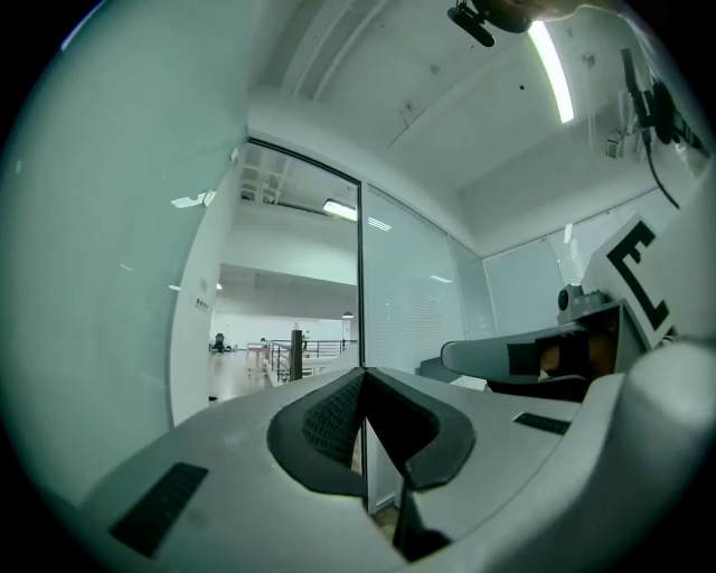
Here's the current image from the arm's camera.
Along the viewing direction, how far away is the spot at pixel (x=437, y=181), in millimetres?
Depth: 2268 millimetres.
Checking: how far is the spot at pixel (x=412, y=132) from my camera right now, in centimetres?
About 160.8 centimetres.
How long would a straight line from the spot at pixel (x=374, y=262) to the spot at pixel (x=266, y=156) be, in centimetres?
The distance is about 202.5 centimetres.
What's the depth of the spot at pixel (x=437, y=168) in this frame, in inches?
Approximately 90.5 inches.
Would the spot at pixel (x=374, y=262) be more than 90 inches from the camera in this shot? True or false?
False
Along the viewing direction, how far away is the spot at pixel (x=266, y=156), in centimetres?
Roughly 166.1 centimetres.
